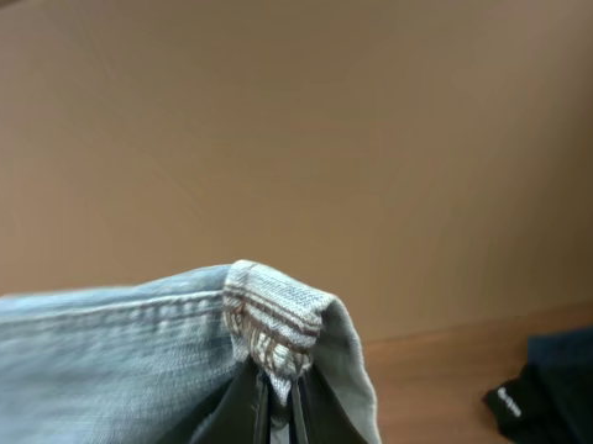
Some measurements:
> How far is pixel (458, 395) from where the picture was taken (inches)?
About 26.5 in
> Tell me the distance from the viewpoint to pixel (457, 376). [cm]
About 70.4 cm
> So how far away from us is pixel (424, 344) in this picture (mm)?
About 787 mm
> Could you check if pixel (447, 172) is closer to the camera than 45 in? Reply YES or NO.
YES
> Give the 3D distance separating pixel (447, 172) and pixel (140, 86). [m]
About 0.490 m
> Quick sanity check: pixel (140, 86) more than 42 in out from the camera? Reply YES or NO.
NO
